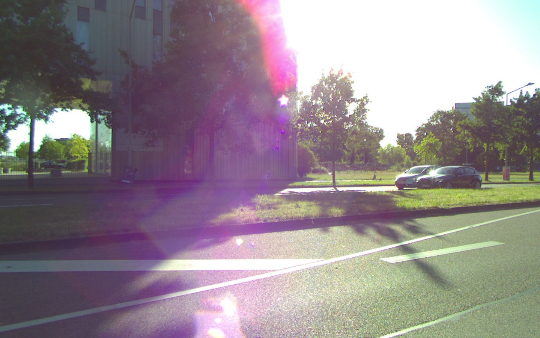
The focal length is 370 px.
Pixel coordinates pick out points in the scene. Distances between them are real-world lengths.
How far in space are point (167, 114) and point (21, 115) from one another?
23.5 ft

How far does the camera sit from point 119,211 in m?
8.07

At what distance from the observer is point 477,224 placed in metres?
8.36

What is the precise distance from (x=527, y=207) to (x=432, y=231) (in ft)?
20.9

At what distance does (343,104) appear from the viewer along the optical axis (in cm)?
2908

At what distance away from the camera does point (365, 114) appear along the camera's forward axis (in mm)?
29195

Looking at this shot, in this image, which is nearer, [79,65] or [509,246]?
[509,246]

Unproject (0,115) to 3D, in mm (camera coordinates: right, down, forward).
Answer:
(-13044, -2475, 17911)

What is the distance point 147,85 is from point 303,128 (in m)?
12.3

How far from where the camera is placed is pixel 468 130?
1520 inches

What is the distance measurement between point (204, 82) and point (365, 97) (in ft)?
45.9

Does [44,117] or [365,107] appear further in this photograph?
[365,107]

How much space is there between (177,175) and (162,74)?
35.8ft

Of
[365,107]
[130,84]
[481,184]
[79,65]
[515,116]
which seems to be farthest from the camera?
[515,116]

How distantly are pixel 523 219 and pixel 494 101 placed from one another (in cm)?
3560

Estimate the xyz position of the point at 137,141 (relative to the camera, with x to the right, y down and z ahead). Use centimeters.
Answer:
(-992, -198, 2779)

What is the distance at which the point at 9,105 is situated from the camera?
63.9 feet

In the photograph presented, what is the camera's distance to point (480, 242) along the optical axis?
21.7ft

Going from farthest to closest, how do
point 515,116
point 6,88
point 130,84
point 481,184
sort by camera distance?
point 515,116
point 130,84
point 481,184
point 6,88

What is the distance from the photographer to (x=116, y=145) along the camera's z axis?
27.1 metres

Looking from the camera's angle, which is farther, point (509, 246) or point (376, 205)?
point (376, 205)

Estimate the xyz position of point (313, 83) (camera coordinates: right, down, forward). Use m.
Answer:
(3.48, -6.55, 29.46)

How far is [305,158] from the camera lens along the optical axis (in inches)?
1630
